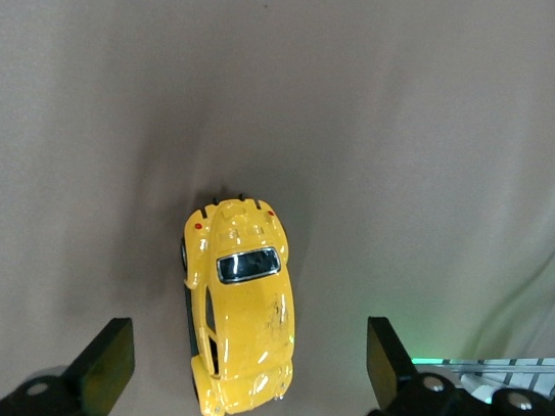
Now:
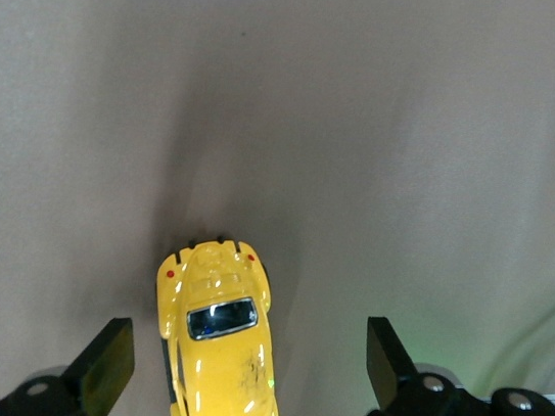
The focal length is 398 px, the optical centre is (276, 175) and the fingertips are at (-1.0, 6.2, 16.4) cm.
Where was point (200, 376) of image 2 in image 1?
[229, 316]
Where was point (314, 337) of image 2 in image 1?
[322, 297]
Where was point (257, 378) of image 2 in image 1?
[280, 320]
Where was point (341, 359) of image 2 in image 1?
[346, 319]
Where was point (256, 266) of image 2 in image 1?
[275, 222]
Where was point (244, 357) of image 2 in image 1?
[270, 300]
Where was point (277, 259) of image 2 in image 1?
[290, 220]
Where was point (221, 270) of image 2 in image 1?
[245, 223]
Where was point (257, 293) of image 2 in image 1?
[278, 245]
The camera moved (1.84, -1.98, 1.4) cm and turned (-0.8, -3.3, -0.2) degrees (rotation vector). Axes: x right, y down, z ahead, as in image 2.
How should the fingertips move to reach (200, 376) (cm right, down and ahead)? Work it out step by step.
Same point in image 1: (229, 316)
Lens distortion: small
Corrected for the turn = (229, 316) rotated by (0.8, 3.3, 0.2) degrees = (252, 309)
Parallax in y = 309 − 376 = -67 px
Pixels from centre = 309 − 175 = 134 px
Depth = (focal length × move down − pixels from centre × move ahead) ÷ parallax = (398 × (-1.98) − 134 × 1.4) ÷ (-67) = (-788.04 − 187.6) ÷ (-67) = -975.64 ÷ (-67) = 14.6 cm
Right of the camera = (x − centre x) × depth ÷ focal length = (200 − 276) × 14.6 ÷ 398 = -2.8 cm
Down from the camera = (y − centre y) × depth ÷ focal length = (376 − 175) × 14.6 ÷ 398 = 7.4 cm
Offset = (right, down, depth) − fingertips = (-2.8, 7.4, 14.6) − (-1.0, 6.2, 16.4) = (-1.8, 1.2, -1.8) cm
Between the fingers? maybe
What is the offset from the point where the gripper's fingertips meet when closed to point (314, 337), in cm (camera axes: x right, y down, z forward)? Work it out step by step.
Same point in image 1: (322, 297)
Lens distortion: small
Corrected for the turn = (322, 297) rotated by (0.8, 3.3, 0.2) degrees = (345, 292)
Parallax in y = 292 − 337 = -45 px
Pixels from centre = 292 − 175 = 117 px
Depth = (focal length × move down − pixels from centre × move ahead) ÷ parallax = (398 × (-1.98) − 117 × 1.4) ÷ (-45) = (-788.04 − 163.8) ÷ (-45) = -951.84 ÷ (-45) = 21.2 cm
Right of the camera = (x − centre x) × depth ÷ focal length = (314 − 276) × 21.2 ÷ 398 = 2.0 cm
Down from the camera = (y − centre y) × depth ÷ focal length = (337 − 175) × 21.2 ÷ 398 = 8.6 cm
Offset = (right, down, depth) − fingertips = (2.0, 8.6, 21.2) − (-1.0, 6.2, 16.4) = (3.0, 2.4, 4.8) cm
Between the fingers? no
